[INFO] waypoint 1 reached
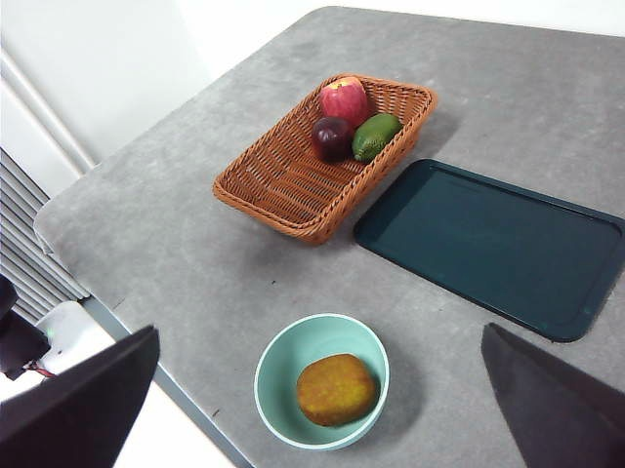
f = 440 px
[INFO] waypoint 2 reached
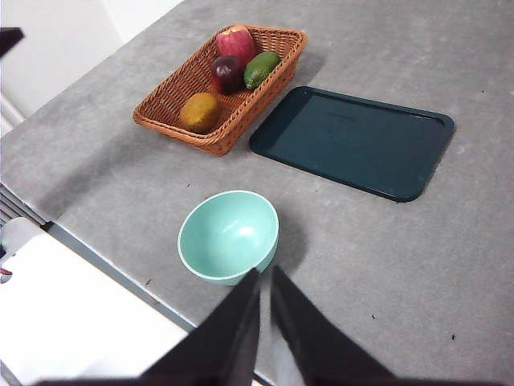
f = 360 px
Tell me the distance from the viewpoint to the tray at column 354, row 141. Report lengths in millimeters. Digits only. 527
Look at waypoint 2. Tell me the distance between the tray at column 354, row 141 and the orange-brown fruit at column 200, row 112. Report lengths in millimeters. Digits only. 240
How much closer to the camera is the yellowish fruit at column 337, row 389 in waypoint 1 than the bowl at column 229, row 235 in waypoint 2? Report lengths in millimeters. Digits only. 71
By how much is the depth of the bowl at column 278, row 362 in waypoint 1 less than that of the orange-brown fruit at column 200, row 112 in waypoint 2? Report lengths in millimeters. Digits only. 156
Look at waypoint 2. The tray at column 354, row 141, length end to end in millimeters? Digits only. 270
